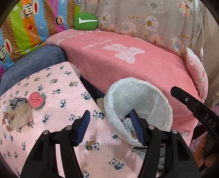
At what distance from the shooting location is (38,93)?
0.723 feet

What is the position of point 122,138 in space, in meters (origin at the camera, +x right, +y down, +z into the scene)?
(0.032, 0.124, 0.184)

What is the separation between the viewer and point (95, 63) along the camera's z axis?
1.476 feet

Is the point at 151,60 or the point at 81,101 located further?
the point at 151,60

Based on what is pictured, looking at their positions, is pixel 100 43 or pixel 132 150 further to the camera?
pixel 100 43

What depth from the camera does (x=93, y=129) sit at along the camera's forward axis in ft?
0.67

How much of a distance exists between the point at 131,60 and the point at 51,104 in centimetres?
39.9

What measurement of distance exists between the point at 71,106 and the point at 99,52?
1.038 feet

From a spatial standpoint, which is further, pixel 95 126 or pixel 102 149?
pixel 95 126

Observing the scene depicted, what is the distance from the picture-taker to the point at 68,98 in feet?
0.86

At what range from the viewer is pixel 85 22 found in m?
0.85

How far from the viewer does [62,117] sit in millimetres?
213

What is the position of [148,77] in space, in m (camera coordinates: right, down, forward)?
(0.165, -0.048, 0.335)

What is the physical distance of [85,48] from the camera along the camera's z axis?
1.499 ft

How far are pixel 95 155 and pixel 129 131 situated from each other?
0.21 metres

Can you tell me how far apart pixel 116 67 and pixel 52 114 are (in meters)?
0.33

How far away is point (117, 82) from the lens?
30.5cm
